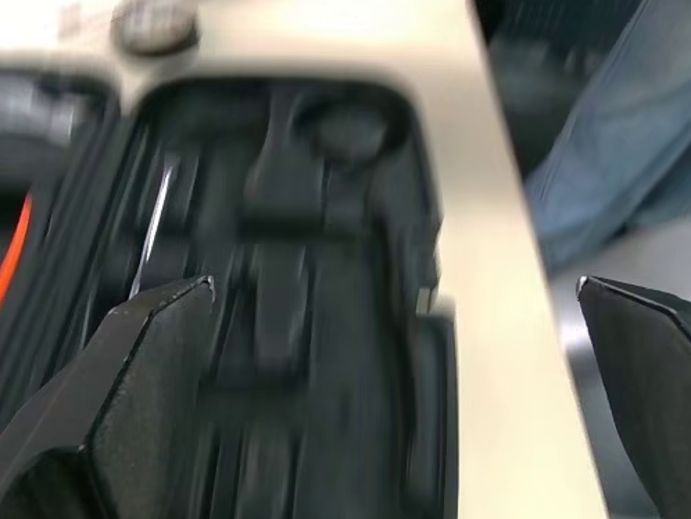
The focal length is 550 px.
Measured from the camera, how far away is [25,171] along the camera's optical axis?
0.242 metres

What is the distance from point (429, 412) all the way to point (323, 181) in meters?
0.116

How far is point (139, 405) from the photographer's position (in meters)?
0.069

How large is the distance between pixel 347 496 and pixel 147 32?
28.5 centimetres

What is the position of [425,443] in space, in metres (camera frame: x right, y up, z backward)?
(0.026, -0.061, -0.180)

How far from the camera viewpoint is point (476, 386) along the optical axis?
0.212 metres

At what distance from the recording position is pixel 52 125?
26.2 centimetres

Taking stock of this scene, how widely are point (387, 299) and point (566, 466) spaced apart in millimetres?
91

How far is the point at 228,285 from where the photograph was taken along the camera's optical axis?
0.710 ft

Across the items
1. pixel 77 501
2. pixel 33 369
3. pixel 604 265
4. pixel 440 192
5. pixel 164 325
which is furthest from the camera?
pixel 604 265

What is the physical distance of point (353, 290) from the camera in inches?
9.11

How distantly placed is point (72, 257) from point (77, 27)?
7.50 inches

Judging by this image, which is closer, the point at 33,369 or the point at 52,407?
the point at 52,407

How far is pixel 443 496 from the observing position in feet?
0.551

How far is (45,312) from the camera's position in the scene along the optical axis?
20.1cm

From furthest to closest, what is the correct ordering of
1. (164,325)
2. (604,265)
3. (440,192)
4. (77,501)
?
(604,265) → (440,192) → (164,325) → (77,501)

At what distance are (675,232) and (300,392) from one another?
32.5 centimetres

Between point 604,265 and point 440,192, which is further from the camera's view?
point 604,265

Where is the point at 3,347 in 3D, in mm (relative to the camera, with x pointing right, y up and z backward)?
(-119, -31, -191)

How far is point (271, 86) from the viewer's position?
28.0 centimetres

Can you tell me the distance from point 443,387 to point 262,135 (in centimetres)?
15.4

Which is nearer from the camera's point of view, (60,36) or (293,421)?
(293,421)

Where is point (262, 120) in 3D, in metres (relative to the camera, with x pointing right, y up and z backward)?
(-0.042, 0.071, -0.279)
